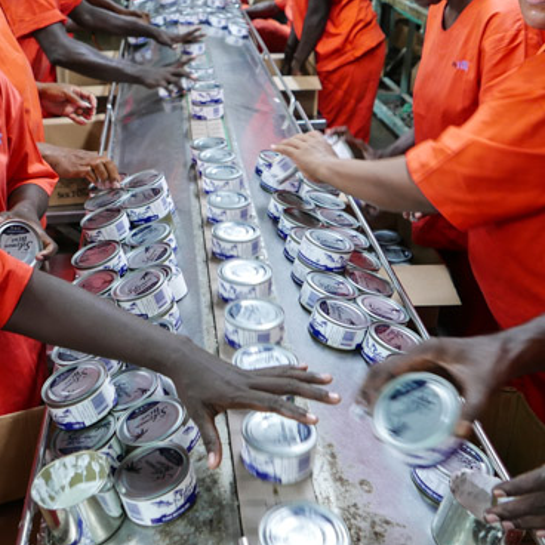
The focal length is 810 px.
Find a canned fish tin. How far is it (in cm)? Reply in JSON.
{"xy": [418, 418], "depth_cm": 80.9}
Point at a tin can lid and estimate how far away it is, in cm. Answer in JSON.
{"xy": [151, 471], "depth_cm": 80.4}
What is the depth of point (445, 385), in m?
0.812
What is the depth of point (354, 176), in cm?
124.2
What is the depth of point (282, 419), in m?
0.838
